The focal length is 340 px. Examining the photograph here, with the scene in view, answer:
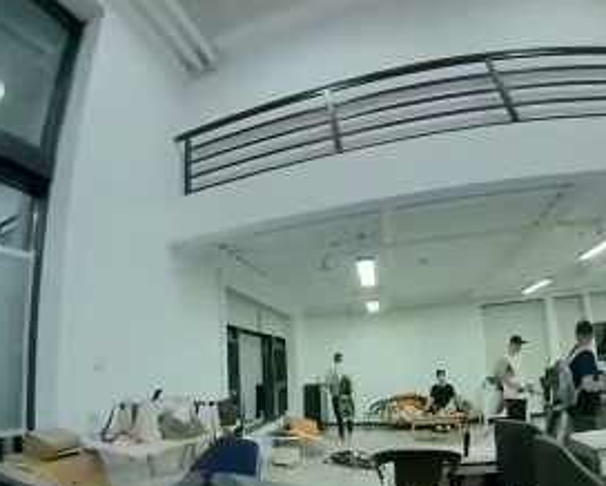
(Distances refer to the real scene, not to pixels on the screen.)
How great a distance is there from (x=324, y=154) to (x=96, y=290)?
7.773 feet

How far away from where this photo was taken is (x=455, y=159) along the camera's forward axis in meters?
2.804

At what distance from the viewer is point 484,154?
2.766 metres

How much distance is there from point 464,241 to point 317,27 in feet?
10.563

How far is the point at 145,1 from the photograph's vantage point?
10.448 feet

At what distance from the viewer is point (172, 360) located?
2952mm

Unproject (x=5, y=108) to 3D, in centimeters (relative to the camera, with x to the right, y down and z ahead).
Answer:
(-217.1, -117.5, 193.2)

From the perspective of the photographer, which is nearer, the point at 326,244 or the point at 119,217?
the point at 119,217

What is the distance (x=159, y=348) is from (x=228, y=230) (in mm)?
1294

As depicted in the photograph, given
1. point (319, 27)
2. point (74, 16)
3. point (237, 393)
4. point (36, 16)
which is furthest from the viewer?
point (237, 393)

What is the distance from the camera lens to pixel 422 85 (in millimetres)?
3289

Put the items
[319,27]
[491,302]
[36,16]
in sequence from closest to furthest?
[36,16], [319,27], [491,302]

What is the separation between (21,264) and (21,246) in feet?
0.566

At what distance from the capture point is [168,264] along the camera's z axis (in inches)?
125.96

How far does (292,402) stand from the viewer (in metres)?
6.400

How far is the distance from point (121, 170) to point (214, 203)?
0.935 m

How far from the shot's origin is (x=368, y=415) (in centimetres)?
634.9

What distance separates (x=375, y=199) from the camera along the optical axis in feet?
9.417

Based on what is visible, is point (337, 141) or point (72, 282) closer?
point (72, 282)

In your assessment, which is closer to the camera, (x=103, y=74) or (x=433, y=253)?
(x=103, y=74)

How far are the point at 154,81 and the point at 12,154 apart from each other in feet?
7.042

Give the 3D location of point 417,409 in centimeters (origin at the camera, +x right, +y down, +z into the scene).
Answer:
(237.9, 311.6, 623.4)

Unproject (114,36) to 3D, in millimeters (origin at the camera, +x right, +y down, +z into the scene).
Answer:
(-1769, -2224, 2950)
